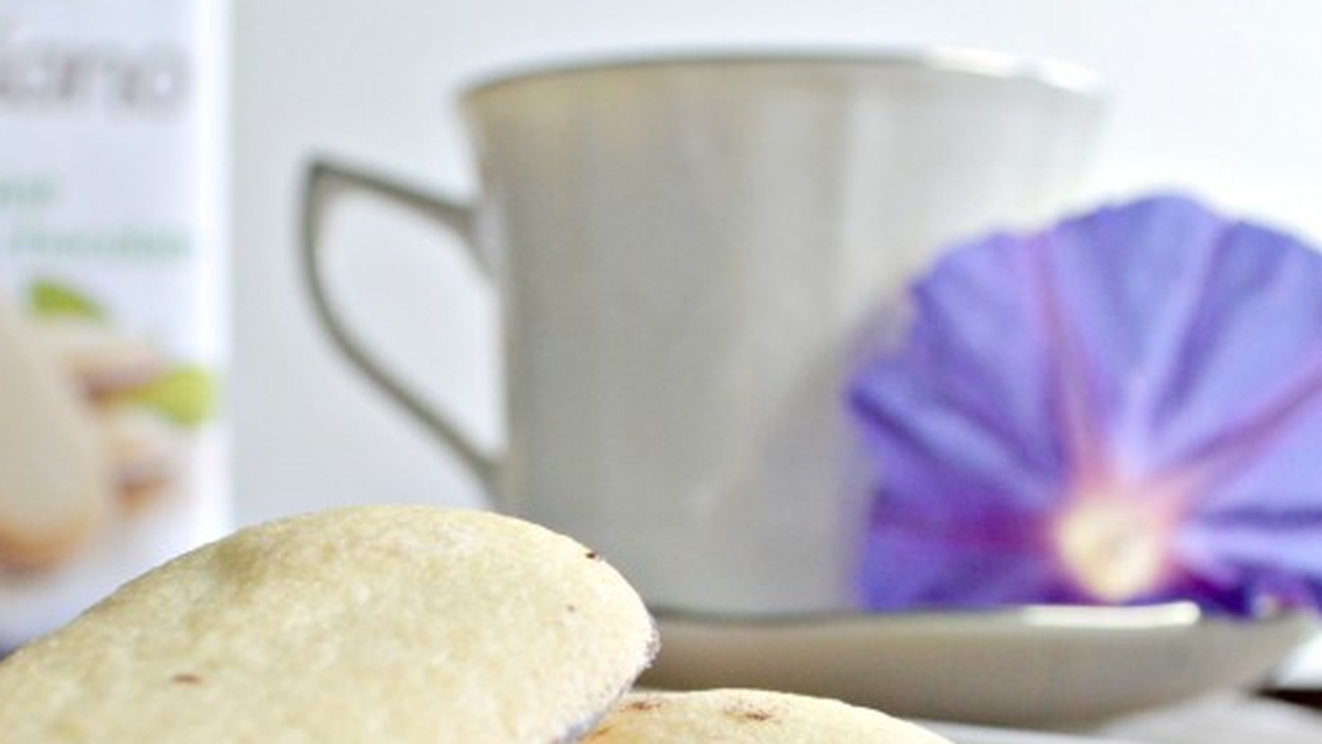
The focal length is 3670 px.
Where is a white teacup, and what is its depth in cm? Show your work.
Location: (711, 284)
Opposite edges: (462, 459), (1074, 67)
Span in pixels = sqrt((1074 - 462)^2 + (459 - 67)^2) = 727 px
Physical span: about 9.7 cm
Distance = focal length * physical span / span in pixels = 3670 * 9.7 / 727 = 49.0 cm
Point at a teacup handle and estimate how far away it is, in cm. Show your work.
Location: (332, 319)
Opposite edges: (340, 162), (491, 496)
Span in pixels = sqrt((491 - 340)^2 + (496 - 162)^2) = 367 px
Physical span: about 5.6 cm
Distance = focal length * physical span / span in pixels = 3670 * 5.6 / 367 = 56.0 cm
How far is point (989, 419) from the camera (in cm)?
47.1
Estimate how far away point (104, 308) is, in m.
0.542
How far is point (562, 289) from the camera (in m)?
0.498
